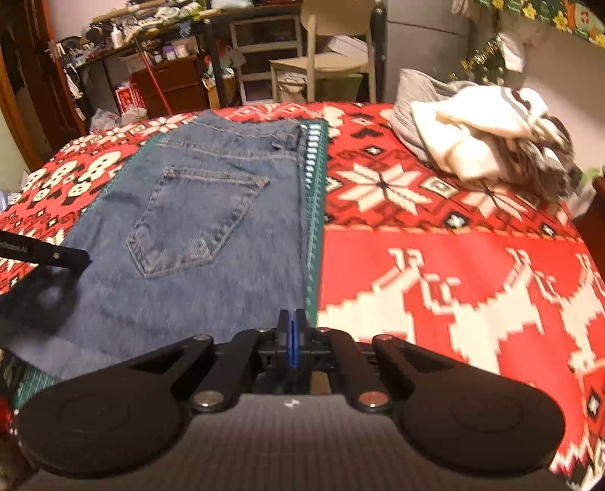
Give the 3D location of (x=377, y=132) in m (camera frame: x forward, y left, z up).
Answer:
(0.347, -0.118, 0.160)

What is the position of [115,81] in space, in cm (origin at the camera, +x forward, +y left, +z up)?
(170.2, 148.5, 141.6)

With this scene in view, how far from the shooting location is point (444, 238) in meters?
0.21

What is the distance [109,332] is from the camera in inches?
6.68

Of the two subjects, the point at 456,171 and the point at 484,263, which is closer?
the point at 484,263

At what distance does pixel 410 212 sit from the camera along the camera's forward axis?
23.9 centimetres

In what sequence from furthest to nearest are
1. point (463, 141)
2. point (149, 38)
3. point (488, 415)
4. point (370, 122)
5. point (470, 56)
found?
point (149, 38) > point (470, 56) > point (370, 122) > point (463, 141) > point (488, 415)

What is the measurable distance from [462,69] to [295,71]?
0.89m

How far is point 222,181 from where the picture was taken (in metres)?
0.26

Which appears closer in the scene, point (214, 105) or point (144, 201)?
point (144, 201)

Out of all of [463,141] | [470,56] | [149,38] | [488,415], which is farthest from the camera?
[149,38]

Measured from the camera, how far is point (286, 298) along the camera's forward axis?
0.574 feet

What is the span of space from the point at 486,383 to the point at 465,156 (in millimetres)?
264

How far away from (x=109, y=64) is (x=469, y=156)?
2596 mm

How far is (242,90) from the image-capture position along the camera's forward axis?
1709 mm

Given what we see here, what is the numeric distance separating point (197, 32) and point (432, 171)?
172.0 cm

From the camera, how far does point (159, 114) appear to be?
160.5cm

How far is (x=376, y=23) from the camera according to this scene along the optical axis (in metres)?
1.10

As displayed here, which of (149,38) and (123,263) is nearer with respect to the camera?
(123,263)

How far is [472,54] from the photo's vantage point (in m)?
1.00

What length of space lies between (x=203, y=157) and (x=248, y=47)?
171.6 cm

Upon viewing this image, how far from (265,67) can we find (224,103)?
0.42 meters

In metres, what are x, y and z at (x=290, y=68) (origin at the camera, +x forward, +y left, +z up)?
(0.996, 0.005, 0.750)
